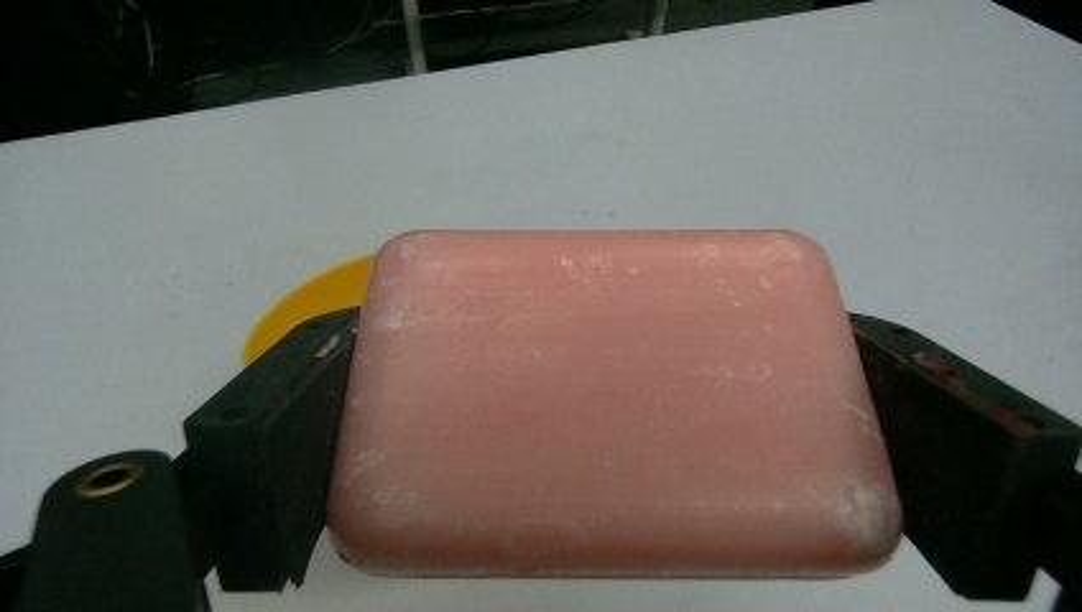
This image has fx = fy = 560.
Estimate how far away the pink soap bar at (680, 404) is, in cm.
7.7
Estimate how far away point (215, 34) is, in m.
1.570
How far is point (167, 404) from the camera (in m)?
0.226
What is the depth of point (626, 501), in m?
0.068
